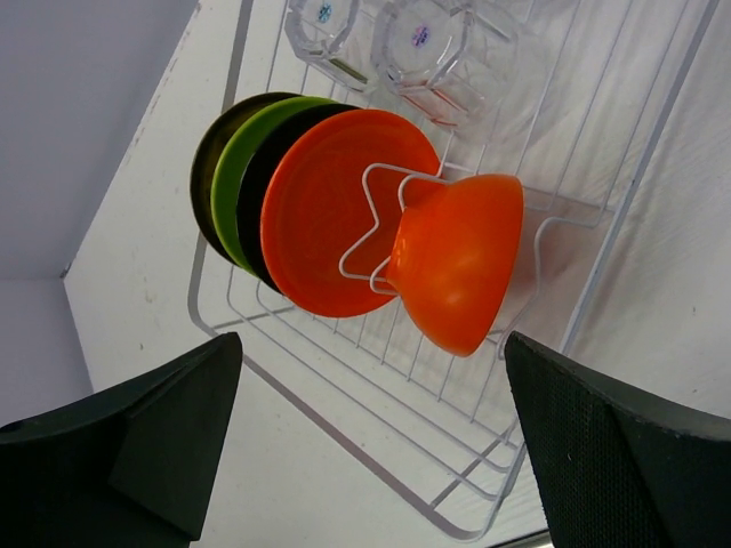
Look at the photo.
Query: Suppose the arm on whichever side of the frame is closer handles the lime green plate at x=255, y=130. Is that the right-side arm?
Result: No.
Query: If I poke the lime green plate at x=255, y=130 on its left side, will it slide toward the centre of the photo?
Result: Yes.
